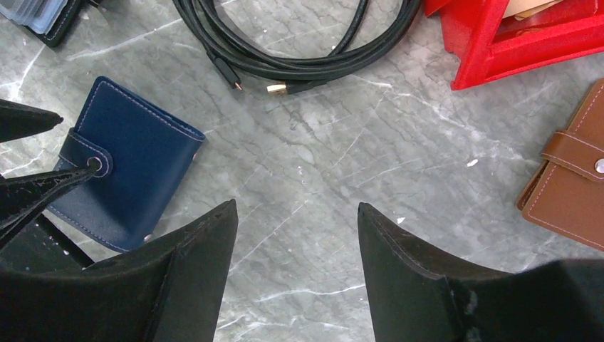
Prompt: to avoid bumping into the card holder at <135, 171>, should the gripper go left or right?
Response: right

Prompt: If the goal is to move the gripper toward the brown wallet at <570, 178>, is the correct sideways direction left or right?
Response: right

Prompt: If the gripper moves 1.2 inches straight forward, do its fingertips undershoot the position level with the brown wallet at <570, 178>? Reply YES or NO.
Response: YES

